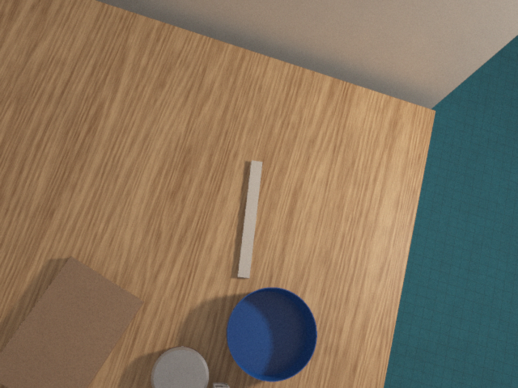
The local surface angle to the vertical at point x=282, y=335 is 90 degrees.
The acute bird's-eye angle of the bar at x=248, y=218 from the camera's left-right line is 84 degrees.
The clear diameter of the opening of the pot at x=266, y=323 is 5.3 inches.
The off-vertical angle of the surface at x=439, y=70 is 0 degrees.
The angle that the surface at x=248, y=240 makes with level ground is 0 degrees.
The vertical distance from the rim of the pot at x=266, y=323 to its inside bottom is 2.1 inches.
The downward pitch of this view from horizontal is 74 degrees.
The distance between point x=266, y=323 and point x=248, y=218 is 6.8 inches.
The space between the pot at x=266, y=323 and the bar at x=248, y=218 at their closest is 0.9 inches.
